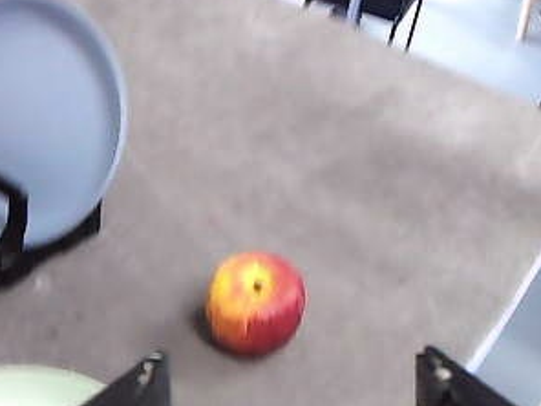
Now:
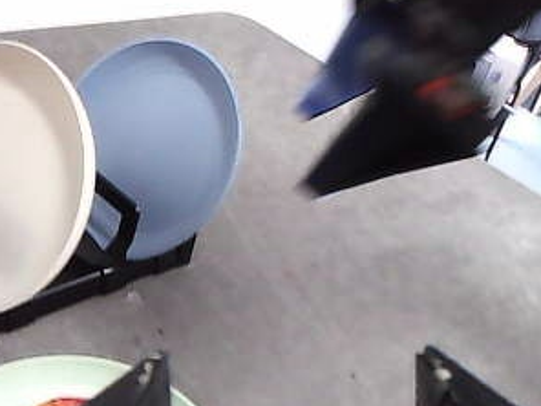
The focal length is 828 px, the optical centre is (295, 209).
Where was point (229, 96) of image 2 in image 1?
[98, 45]
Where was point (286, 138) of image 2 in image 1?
[188, 64]
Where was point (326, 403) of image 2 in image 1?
[269, 358]
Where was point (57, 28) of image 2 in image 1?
out of view
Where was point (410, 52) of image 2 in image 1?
moved
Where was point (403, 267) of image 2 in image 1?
[332, 188]
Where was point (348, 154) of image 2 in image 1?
moved
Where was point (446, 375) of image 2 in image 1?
on the gripper
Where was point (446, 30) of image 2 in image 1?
moved
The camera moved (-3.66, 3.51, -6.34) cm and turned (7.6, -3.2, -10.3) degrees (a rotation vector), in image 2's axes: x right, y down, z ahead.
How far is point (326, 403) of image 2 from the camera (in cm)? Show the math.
In image 1: (269, 358)
Lens distortion: small
Without the rotation = (269, 358) rotated by (-7.6, 3.2, 10.3) degrees = (278, 471)
Disparity in y = 471 - 403 = 68 px
Pixels from centre = 471 - 209 = 262 px
Depth = (focal length * move down - pixels from centre * move ahead) / disparity = (828 * 3.51 - 262 * (-6.34)) / 68 = (2906.28 - (-1661.08)) / 68 = 4567.36 / 68 = 67.2 cm
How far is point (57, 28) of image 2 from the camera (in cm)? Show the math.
In image 1: out of view, so can't triangulate
Depth by eye ≈ 112.8 cm
